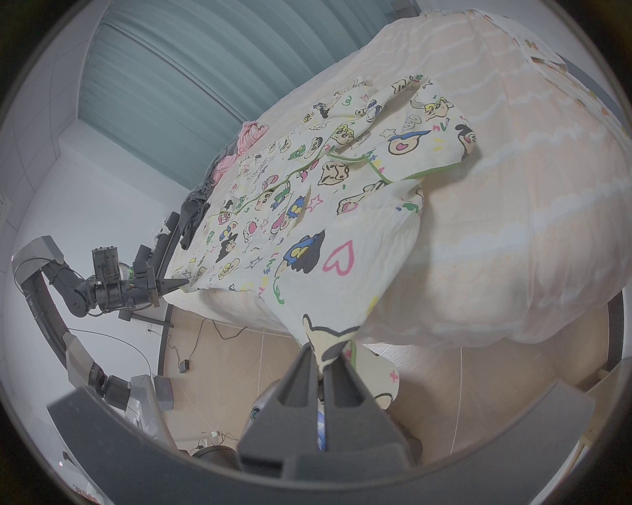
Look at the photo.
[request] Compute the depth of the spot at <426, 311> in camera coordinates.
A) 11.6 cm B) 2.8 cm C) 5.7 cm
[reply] A)
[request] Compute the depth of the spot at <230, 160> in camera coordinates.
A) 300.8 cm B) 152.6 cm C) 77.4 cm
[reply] C)
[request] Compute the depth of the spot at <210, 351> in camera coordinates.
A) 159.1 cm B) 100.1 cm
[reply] B)
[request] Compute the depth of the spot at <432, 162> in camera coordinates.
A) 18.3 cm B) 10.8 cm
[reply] B)
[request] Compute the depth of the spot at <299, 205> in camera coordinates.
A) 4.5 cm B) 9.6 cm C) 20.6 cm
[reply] C)
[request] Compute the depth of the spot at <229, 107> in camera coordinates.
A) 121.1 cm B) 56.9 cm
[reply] A)
